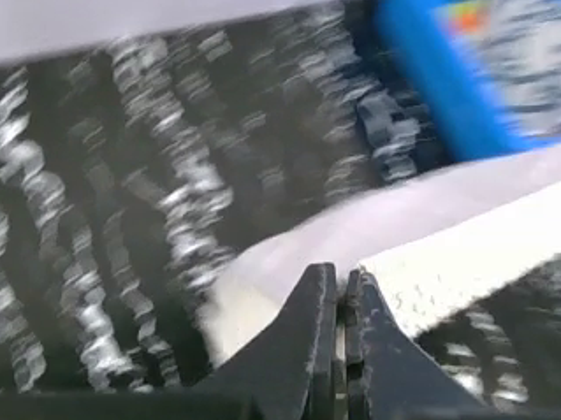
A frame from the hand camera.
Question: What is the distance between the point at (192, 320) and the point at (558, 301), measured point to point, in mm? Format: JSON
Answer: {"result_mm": 354}

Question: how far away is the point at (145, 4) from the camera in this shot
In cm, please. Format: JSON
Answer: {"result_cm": 68.9}

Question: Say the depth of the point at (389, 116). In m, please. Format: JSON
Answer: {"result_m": 0.727}

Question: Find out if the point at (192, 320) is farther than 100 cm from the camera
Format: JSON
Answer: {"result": false}

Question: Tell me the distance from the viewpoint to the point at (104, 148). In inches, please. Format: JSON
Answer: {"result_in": 26.0}

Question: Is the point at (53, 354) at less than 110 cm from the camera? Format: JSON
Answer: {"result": true}

